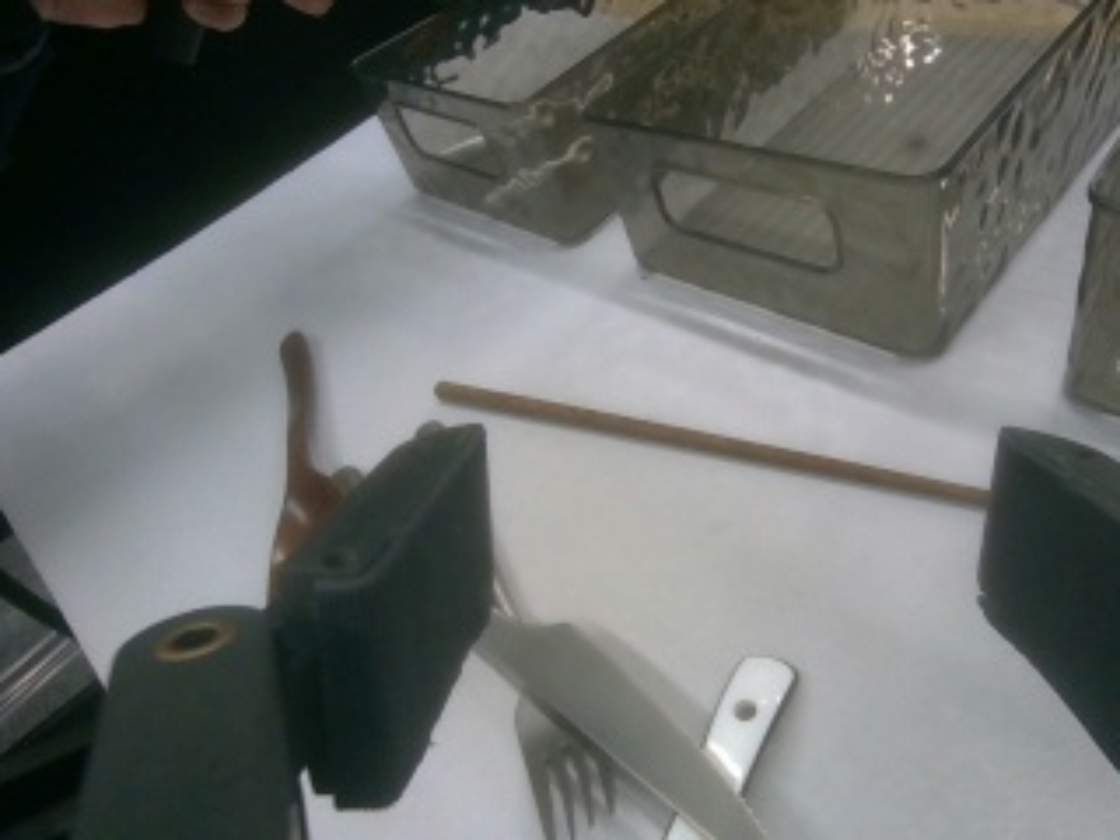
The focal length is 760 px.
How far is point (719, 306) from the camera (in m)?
0.323
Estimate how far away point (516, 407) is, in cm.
31.2
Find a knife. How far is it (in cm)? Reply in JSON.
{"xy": [540, 656], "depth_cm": 22.2}
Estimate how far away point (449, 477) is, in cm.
8.3
